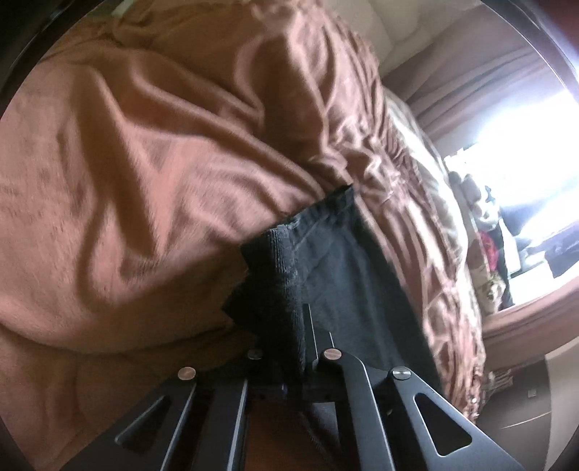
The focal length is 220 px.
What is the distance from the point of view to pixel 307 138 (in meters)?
0.215

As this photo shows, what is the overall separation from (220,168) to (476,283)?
1.663 meters

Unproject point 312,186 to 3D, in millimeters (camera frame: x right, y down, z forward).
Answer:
(22, -68, 230)

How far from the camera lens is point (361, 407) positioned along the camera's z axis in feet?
0.168

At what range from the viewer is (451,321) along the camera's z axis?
0.383m

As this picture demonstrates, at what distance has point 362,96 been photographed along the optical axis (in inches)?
12.60

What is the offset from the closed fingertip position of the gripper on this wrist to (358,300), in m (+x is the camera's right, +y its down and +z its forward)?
(0.064, 0.014, 0.069)

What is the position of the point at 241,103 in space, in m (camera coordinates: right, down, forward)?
(-0.045, -0.131, 0.165)

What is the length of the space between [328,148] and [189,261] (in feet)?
0.654

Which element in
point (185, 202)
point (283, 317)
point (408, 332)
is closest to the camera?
point (283, 317)

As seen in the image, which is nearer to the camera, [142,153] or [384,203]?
[142,153]

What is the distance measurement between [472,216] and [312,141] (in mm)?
1383

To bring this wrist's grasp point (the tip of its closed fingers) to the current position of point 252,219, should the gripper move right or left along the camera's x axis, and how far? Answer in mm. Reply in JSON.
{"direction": "left", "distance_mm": 29}

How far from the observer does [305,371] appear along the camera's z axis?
73mm

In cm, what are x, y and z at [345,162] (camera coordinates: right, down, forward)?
(7.1, -11.5, 27.0)

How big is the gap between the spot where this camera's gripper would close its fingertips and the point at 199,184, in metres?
0.103

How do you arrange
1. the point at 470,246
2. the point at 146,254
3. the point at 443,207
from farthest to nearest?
the point at 470,246 > the point at 443,207 > the point at 146,254

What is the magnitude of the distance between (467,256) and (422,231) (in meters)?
1.071

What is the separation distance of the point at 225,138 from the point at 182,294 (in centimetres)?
13.3

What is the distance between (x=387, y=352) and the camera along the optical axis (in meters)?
0.195

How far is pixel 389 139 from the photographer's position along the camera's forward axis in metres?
0.495

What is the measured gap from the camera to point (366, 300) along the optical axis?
20.7 centimetres

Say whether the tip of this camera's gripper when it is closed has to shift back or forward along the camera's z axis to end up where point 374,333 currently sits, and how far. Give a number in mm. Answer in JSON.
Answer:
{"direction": "forward", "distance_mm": 66}

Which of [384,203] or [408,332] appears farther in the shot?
[384,203]

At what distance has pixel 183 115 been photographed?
0.135 metres

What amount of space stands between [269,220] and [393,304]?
17.1 cm

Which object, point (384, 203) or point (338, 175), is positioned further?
point (384, 203)
